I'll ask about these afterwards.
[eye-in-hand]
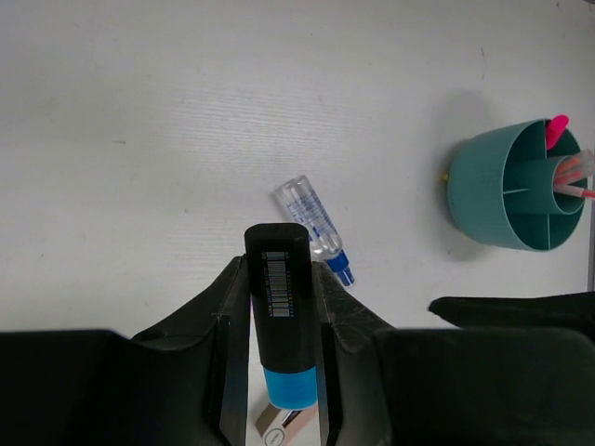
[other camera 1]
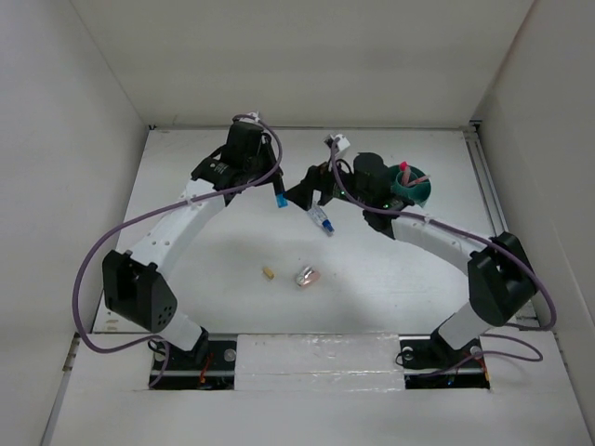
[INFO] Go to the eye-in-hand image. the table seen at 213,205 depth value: 352 millimetres
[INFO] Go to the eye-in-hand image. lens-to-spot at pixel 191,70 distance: 337 millimetres
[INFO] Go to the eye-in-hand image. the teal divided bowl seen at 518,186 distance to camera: 409 millimetres
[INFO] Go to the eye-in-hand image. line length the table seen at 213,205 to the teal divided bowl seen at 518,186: 336 millimetres
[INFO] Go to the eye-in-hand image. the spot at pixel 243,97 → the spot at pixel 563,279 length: 564 millimetres
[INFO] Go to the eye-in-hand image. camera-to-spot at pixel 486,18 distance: 480 millimetres
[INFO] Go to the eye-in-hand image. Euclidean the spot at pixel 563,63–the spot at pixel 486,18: 170 millimetres
